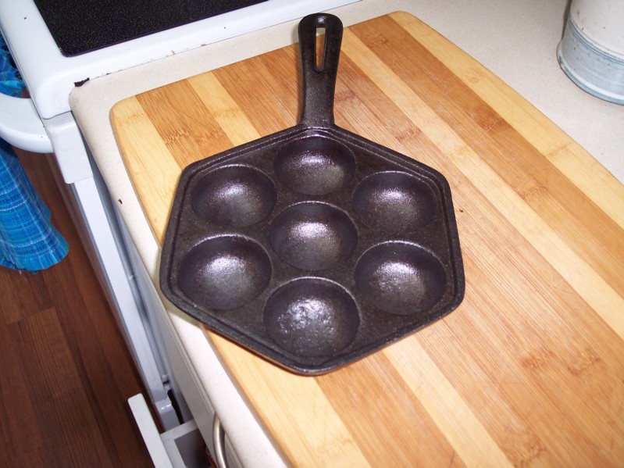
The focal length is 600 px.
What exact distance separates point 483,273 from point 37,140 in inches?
21.1

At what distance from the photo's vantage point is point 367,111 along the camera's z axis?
0.69m

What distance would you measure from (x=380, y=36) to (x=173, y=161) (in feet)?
1.06

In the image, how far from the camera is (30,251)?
1.36m

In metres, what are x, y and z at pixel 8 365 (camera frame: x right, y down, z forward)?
(-0.72, 0.31, 1.40)

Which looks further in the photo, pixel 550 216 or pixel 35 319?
pixel 35 319

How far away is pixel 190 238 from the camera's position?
539 mm

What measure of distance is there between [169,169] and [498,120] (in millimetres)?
375

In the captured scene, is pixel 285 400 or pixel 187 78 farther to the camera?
pixel 187 78

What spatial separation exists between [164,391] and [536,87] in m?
0.84

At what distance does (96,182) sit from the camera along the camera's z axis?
0.77 m

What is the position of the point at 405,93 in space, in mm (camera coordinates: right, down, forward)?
(111, -167, 708)

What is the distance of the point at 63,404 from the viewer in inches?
53.2

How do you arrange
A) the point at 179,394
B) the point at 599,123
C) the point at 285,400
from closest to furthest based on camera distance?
the point at 285,400 → the point at 599,123 → the point at 179,394

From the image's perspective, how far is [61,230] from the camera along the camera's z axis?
5.34 feet

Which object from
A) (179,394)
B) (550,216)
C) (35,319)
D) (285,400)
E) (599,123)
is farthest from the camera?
(35,319)

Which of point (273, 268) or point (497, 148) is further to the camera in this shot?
point (497, 148)

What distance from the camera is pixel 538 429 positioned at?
1.60 ft

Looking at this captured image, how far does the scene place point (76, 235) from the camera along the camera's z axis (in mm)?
1625

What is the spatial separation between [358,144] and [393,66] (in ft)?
0.56

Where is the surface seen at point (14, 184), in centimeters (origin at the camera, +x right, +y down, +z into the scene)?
(-54, -9, 107)

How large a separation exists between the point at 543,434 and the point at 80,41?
650 millimetres

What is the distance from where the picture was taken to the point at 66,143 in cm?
72
